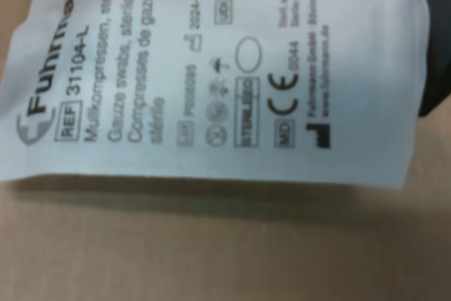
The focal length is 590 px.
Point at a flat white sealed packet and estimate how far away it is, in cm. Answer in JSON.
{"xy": [212, 31], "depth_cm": 10.7}
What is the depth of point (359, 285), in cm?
12.0
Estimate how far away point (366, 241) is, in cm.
12.4
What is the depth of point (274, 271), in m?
0.122
